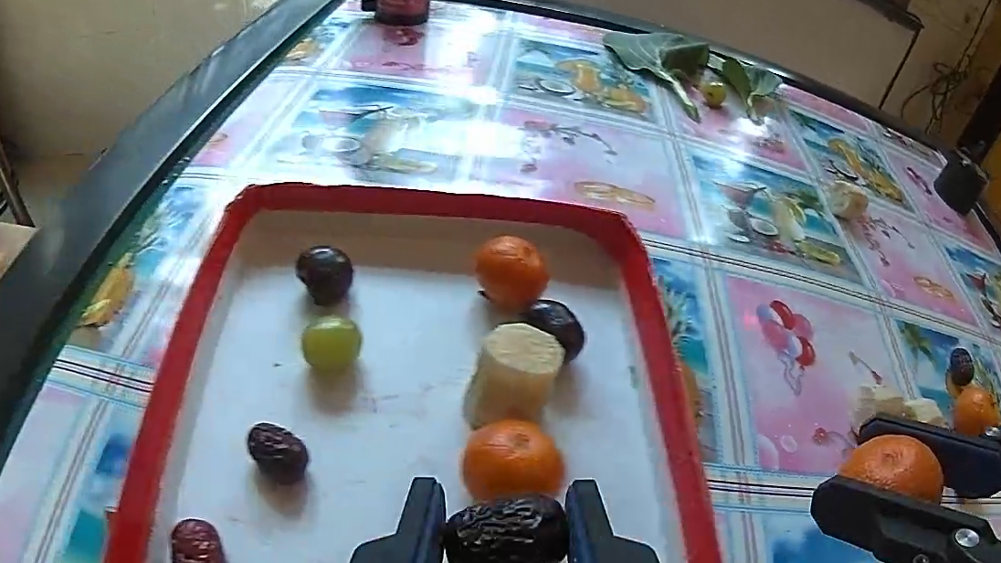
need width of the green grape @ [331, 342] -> about 2.4 cm
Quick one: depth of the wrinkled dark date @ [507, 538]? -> about 11.0 cm
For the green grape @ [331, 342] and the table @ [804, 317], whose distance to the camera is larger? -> the table
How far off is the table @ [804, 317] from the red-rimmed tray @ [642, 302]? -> about 12.1 cm
